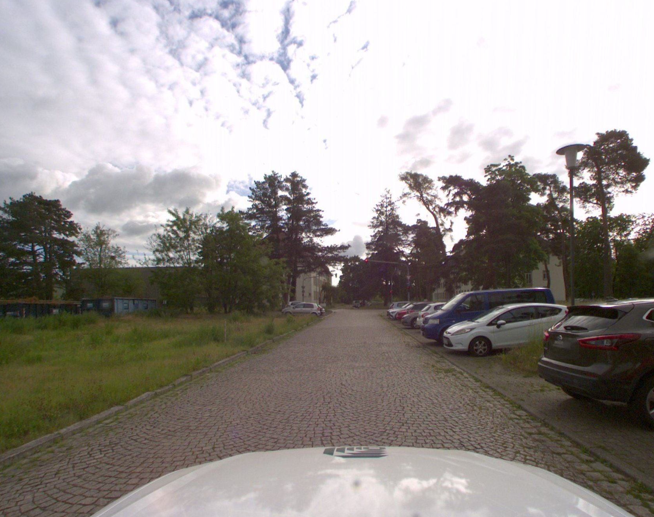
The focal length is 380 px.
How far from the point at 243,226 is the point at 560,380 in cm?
3244

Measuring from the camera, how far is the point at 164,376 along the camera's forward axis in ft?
25.2

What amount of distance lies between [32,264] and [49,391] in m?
64.3

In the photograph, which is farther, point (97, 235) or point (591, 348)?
point (97, 235)

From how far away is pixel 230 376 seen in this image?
8.32 metres

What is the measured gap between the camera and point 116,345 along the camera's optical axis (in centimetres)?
1242

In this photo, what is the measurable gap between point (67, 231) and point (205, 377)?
2730 inches

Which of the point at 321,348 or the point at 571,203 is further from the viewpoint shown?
the point at 321,348

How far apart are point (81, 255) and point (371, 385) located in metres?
73.8

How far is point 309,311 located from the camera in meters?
36.5

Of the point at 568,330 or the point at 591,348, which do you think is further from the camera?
the point at 568,330

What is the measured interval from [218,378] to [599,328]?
7.08m

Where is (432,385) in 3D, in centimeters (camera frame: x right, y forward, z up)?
(199, 684, -235)

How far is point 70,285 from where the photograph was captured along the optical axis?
221ft

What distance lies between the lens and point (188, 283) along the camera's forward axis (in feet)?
116

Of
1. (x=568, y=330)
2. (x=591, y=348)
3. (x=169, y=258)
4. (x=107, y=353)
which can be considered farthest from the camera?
(x=169, y=258)

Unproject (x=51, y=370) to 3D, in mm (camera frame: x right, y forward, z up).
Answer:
(-6285, 8909, -2552)

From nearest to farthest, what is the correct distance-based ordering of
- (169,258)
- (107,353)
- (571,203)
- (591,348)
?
(591,348) → (571,203) → (107,353) → (169,258)

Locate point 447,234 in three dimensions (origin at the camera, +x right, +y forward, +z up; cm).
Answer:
(1731, 5413, 330)

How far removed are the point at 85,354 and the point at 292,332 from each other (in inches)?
422

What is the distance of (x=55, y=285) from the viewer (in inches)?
2487

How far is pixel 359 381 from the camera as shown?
698 cm

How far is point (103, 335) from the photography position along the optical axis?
562 inches
